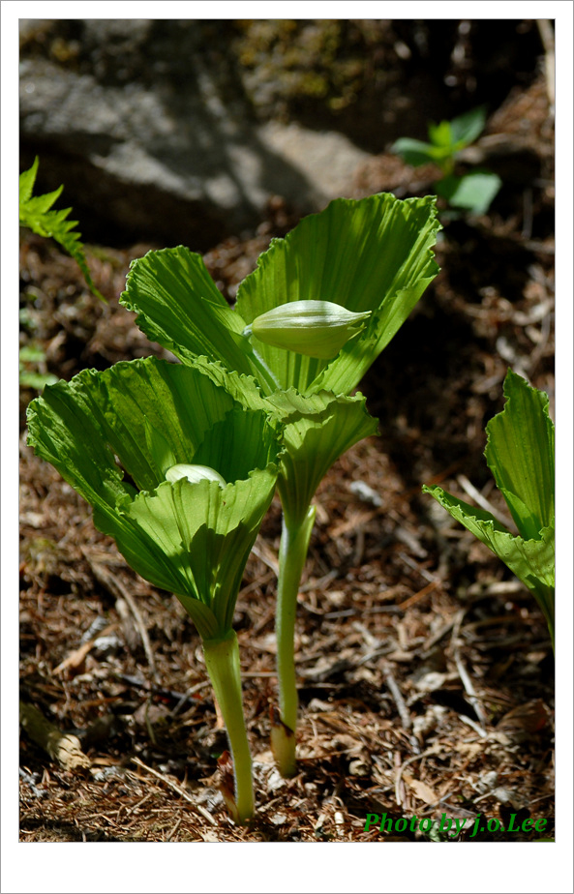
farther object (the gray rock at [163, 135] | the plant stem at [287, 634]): gray rock
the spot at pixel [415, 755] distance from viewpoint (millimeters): 406
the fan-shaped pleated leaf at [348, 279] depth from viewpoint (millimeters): 355
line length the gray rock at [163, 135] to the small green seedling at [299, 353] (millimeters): 332
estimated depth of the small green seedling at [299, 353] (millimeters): 339
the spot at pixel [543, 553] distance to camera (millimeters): 315
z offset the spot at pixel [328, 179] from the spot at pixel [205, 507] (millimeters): 349
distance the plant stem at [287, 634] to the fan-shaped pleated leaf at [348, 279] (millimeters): 122
